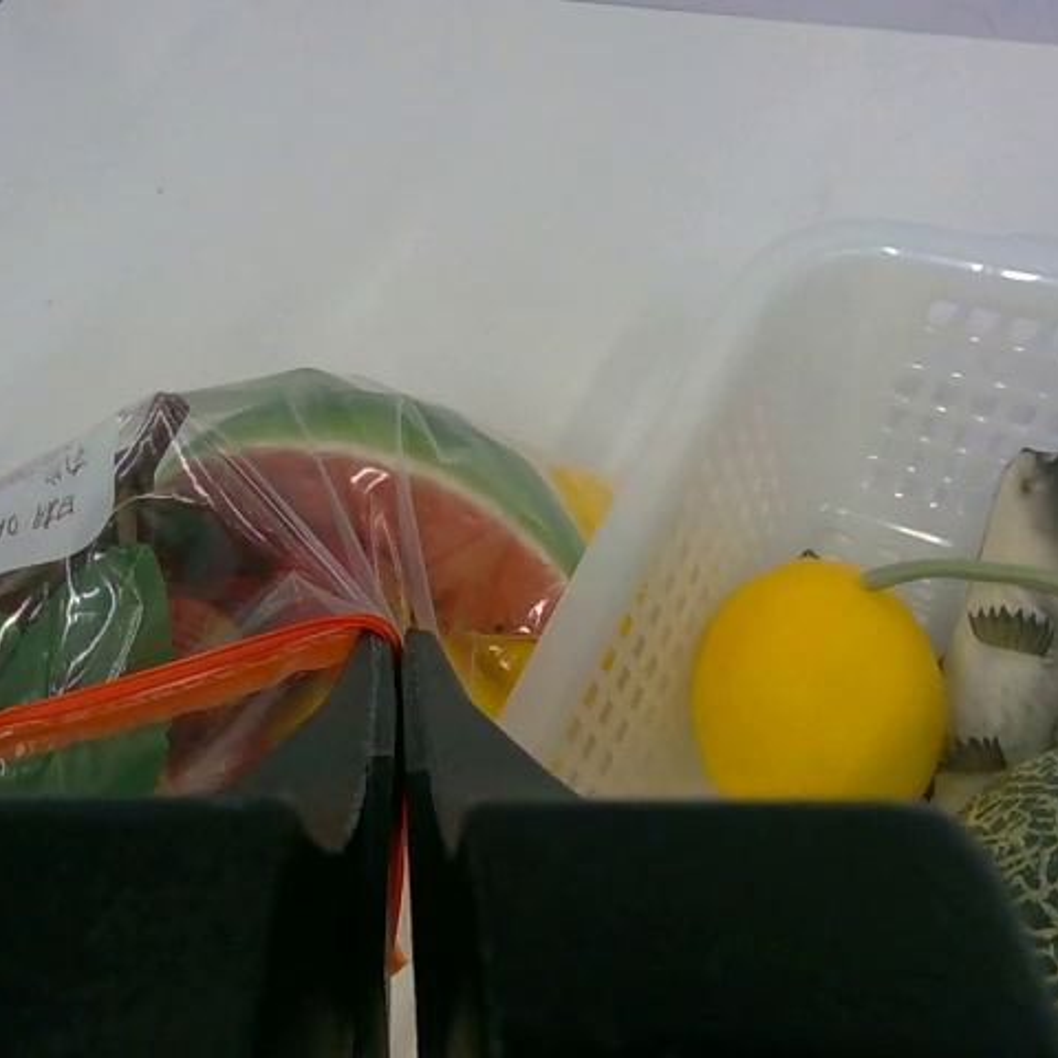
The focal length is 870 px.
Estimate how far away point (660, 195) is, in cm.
39.7
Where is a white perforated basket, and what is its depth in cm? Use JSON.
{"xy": [865, 391], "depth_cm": 27.2}
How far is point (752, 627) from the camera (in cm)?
24.0
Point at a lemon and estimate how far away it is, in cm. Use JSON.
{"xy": [821, 693], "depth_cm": 22.4}
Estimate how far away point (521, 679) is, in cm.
20.6
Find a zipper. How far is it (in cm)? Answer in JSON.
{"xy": [192, 684], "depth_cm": 15.7}
